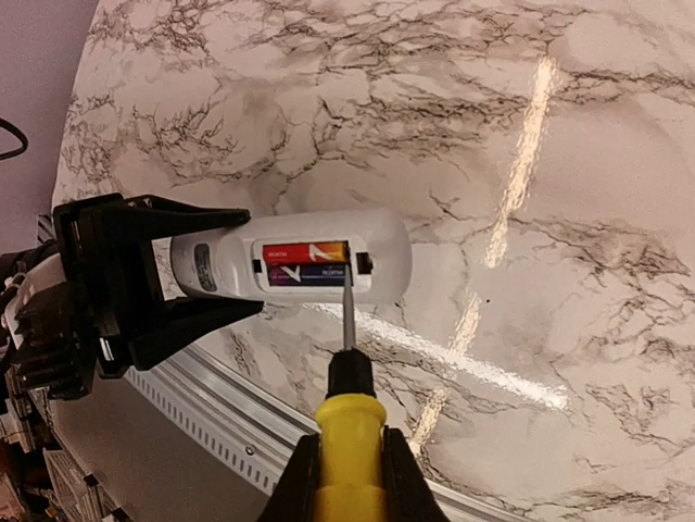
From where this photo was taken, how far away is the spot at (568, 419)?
8.1 inches

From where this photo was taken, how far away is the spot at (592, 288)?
7.7 inches

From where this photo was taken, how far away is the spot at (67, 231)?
6.2 inches

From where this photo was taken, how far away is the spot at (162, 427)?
16.2 inches

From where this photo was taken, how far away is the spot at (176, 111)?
13.7 inches

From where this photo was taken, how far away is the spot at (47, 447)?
35.7 inches

